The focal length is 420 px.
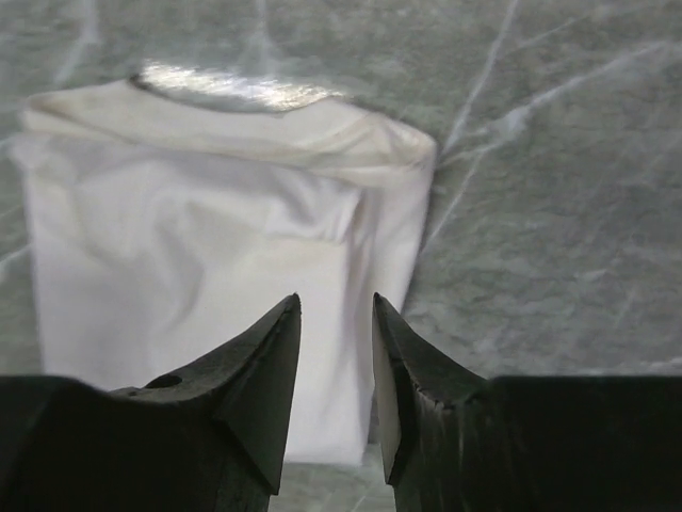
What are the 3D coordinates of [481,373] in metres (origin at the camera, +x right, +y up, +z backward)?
(0.088, -0.080, -0.279)

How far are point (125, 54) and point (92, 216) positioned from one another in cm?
10.2

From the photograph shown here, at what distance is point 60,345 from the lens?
12.05 inches

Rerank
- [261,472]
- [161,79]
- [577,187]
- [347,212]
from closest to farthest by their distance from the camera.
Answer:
[261,472], [347,212], [577,187], [161,79]

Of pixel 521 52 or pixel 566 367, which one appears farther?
pixel 566 367

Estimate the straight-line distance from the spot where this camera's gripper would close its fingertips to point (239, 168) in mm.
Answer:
118

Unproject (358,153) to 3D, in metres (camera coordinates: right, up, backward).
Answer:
(0.005, 0.060, -0.251)

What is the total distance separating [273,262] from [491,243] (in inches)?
5.18

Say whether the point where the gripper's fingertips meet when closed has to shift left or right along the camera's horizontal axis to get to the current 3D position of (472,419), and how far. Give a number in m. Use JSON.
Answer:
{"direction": "right", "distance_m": 0.017}

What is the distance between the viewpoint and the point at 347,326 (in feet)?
0.79

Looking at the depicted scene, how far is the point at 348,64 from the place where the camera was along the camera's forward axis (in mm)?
240

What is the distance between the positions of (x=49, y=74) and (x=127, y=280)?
0.14m

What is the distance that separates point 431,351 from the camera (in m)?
0.09

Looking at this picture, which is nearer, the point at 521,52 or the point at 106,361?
the point at 521,52

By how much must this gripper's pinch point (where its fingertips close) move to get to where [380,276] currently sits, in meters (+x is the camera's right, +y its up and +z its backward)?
(0.024, 0.004, -0.106)

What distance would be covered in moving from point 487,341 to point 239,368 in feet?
0.73

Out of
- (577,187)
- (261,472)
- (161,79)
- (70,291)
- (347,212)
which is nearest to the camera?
(261,472)

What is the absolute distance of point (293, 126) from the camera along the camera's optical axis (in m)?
0.25

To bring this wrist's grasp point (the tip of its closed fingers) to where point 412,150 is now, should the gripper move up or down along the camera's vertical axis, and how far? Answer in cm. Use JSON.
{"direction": "up", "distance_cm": 7.8}

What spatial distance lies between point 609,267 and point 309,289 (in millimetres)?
178

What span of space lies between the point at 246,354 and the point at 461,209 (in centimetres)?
19.0

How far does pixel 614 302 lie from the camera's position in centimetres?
25.2

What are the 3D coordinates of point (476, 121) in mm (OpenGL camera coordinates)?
(72, 75, -238)

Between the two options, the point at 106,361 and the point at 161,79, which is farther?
the point at 106,361

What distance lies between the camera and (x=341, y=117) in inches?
9.75

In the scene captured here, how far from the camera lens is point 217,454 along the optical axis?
64 mm

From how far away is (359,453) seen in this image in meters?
0.27
